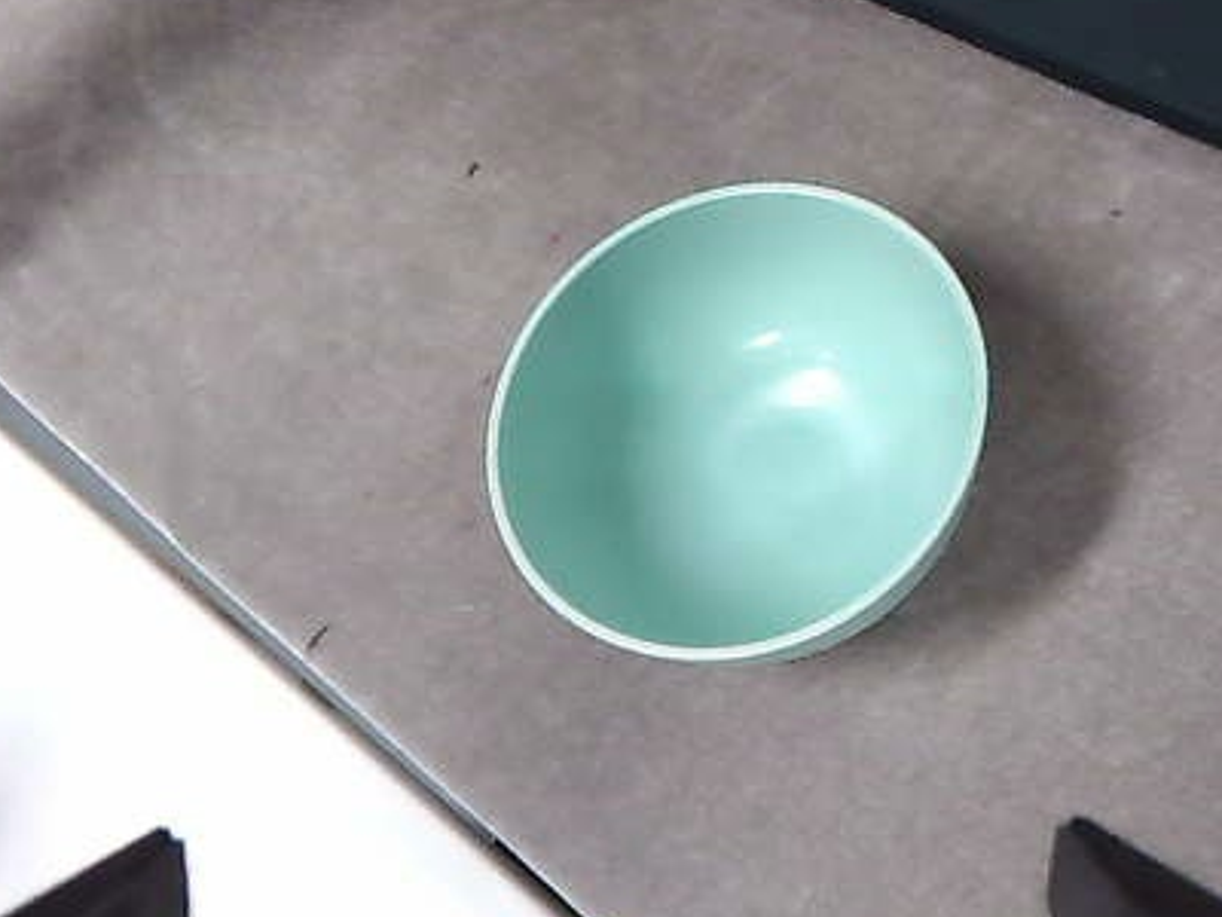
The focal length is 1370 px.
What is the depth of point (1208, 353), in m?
0.336
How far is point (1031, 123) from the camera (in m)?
0.374
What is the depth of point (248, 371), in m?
0.450
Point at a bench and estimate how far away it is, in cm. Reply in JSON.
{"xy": [1208, 637], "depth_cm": 31.5}
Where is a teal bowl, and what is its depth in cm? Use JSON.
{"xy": [740, 420], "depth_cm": 37.0}
